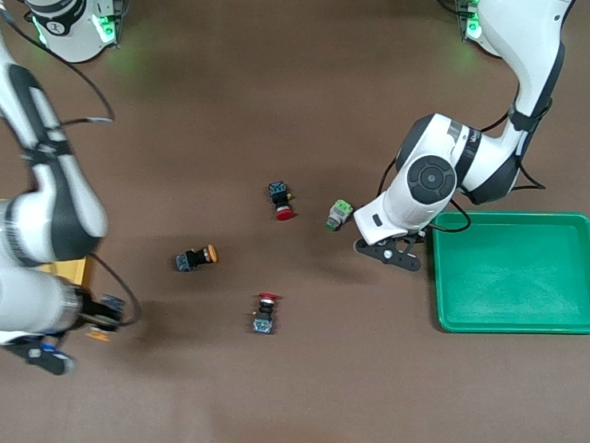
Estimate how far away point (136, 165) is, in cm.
118.6
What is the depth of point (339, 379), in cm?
101.5
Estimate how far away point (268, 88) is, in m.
1.235
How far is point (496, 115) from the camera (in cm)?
121.2
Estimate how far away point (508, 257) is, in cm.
108.4
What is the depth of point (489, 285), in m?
1.070
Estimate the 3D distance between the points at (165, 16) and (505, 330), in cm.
108.4
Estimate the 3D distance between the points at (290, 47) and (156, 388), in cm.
83.3
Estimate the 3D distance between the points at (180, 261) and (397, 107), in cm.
61.0
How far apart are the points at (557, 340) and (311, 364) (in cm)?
48.7
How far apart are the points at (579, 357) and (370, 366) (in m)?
0.410
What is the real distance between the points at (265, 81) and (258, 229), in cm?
36.9
